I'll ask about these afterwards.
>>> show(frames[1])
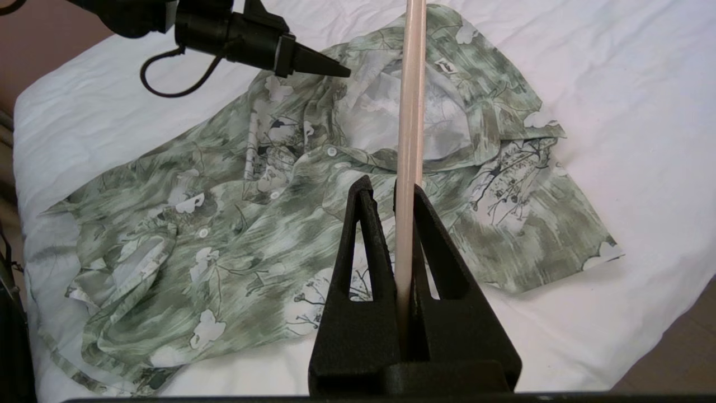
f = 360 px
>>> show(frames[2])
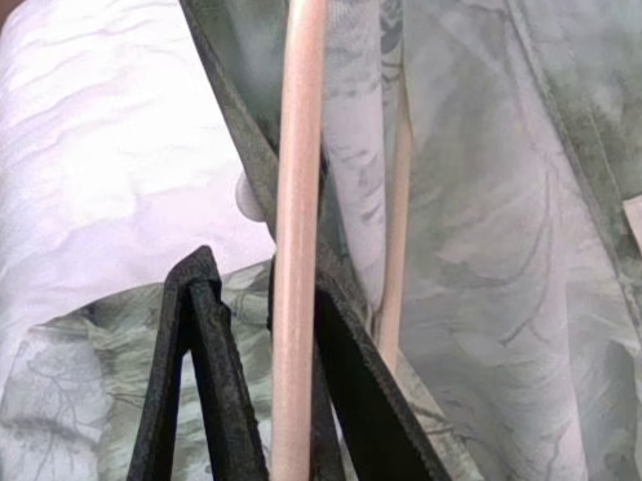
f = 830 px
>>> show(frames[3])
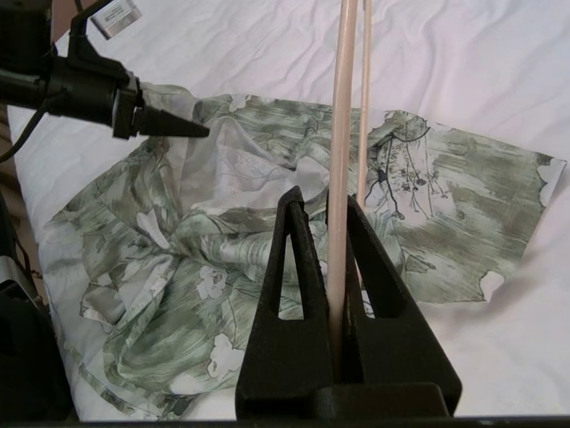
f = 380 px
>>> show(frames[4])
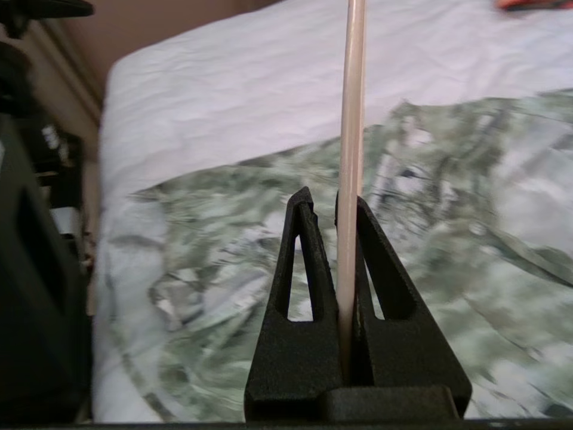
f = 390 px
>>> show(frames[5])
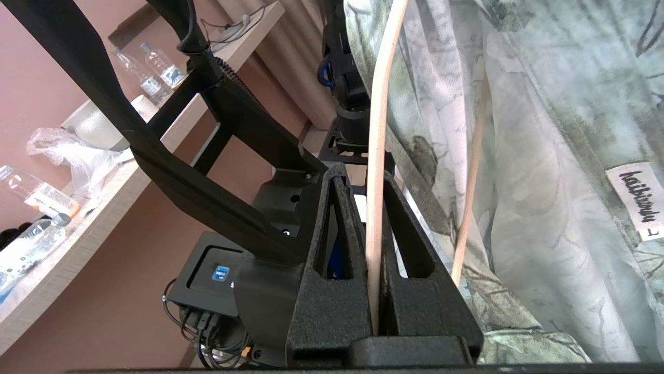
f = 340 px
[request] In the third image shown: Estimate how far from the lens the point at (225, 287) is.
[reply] 366 mm
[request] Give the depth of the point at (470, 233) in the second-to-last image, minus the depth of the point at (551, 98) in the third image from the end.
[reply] 77 mm
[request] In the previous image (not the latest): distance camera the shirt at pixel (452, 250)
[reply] 389 mm
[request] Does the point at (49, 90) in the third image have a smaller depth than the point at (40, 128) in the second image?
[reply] Yes
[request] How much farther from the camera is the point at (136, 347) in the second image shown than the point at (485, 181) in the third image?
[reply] 219 mm
